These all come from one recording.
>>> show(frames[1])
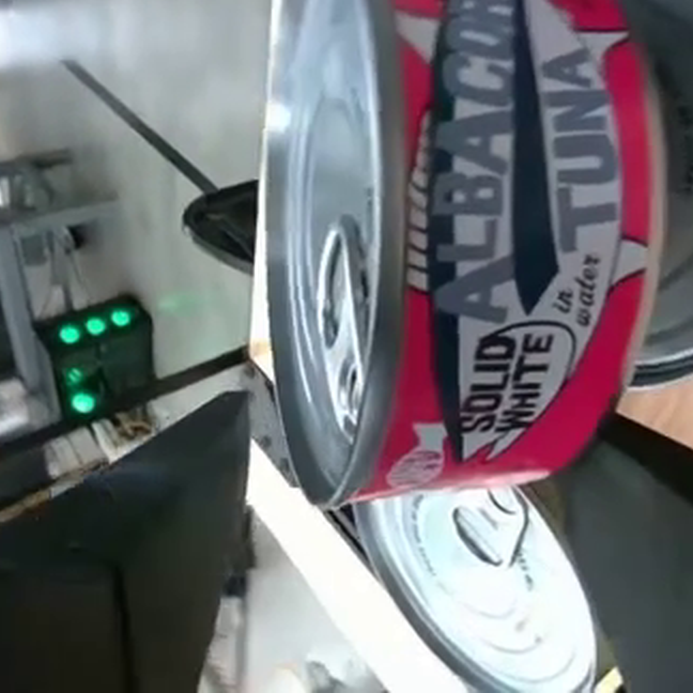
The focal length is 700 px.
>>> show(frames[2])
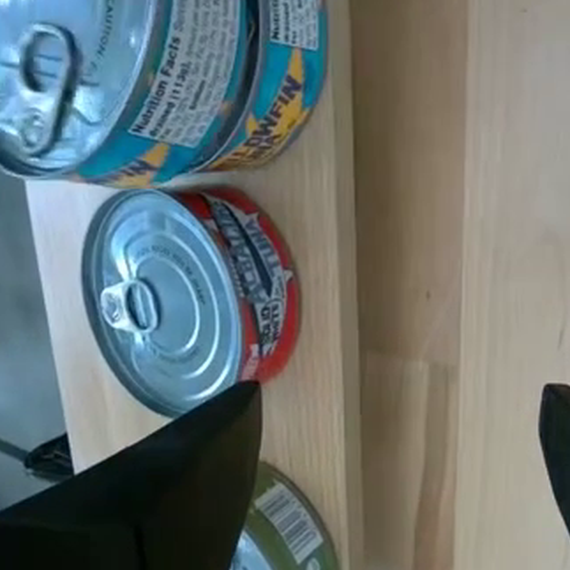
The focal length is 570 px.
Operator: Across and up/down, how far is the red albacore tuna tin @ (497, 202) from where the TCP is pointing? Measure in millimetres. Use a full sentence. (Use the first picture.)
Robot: The sideways and vertical offset from the gripper's axis to the red albacore tuna tin @ (497, 202) is 7 mm to the right and 42 mm up.
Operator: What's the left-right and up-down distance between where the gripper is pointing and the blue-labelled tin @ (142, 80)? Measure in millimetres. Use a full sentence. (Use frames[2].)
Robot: The lateral and vertical move bringing the gripper in line with the blue-labelled tin @ (142, 80) is 59 mm to the left and 61 mm up.
